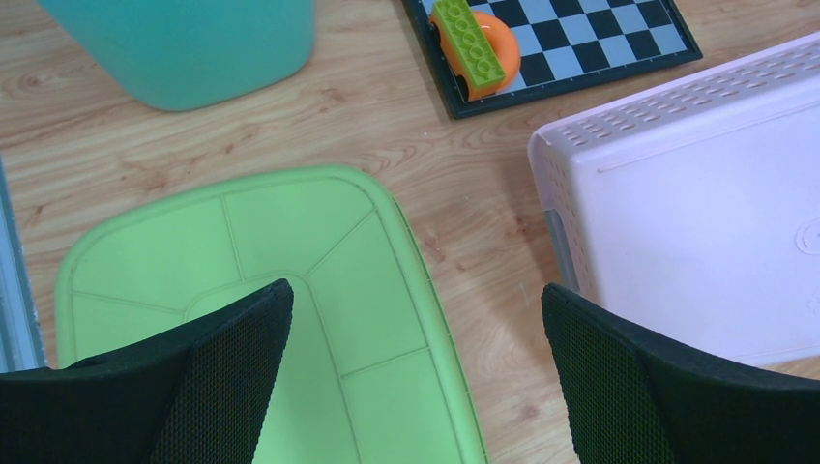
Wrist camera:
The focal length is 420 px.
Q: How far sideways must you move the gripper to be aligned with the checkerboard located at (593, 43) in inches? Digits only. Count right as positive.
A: +7.4
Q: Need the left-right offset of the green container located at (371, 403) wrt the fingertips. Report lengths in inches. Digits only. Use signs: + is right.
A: -1.2
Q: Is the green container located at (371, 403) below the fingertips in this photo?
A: yes
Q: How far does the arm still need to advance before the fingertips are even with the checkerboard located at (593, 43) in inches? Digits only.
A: 14.9
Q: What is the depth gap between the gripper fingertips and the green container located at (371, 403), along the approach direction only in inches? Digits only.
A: 0.4
